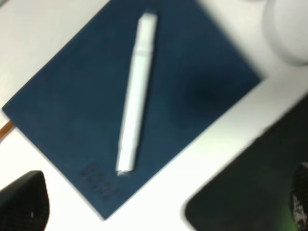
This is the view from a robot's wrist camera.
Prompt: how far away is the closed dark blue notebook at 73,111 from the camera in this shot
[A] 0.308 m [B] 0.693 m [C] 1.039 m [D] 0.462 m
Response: [A] 0.308 m

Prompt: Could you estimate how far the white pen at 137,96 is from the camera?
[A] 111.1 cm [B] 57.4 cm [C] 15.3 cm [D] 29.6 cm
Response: [D] 29.6 cm

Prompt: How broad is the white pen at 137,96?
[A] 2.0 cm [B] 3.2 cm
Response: [A] 2.0 cm

